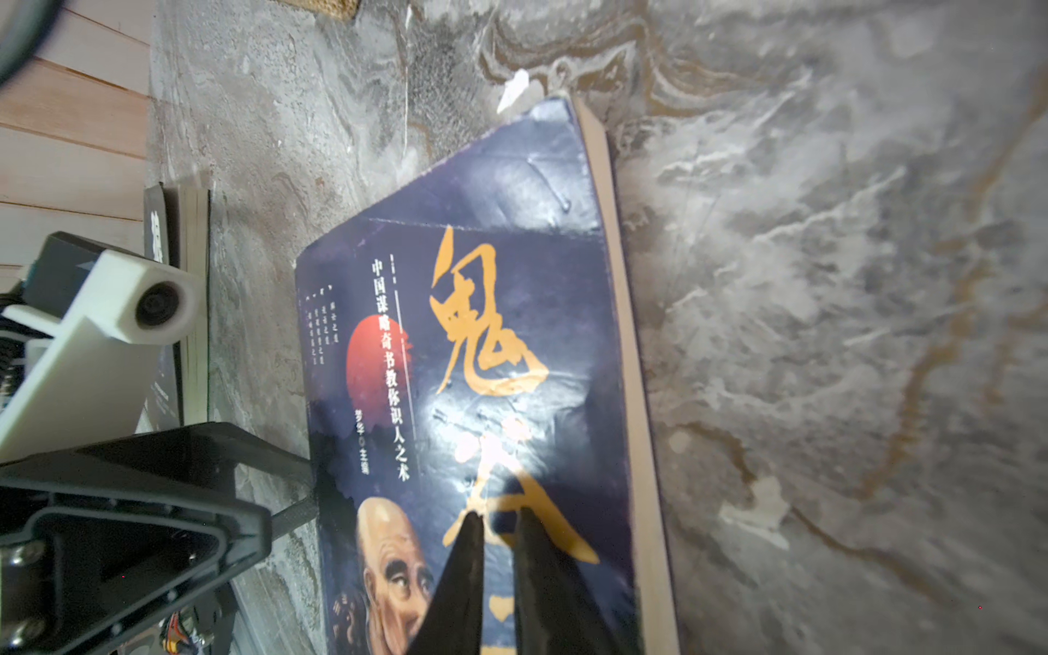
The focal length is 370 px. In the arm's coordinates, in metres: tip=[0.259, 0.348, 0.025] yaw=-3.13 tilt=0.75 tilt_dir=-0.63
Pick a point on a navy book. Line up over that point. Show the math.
Navy book: at (471, 362)
Spot straight below the gripper: (507, 532)
Gap right in the image ≈ -0.011 m
Gap up in the image ≈ 0.040 m
Image right, in the arm's axes = (cos(yaw), sin(yaw)) = (cos(-3.13), sin(-3.13)) = (-1.000, -0.012)
Image up, in the arm's axes = (-sin(yaw), cos(yaw)) = (0.012, -1.000)
Move = gap right × image right + gap up × image up = -0.011 × (-1.000, -0.012) + 0.040 × (0.012, -1.000) = (0.011, -0.040) m
New position = tip + move = (0.259, 0.348) + (0.011, -0.040) = (0.270, 0.308) m
Length of the move = √(0.011² + (-0.040)²) = 0.041 m
Already lined up (within 0.02 m)? 0.041 ≥ 0.02, so no
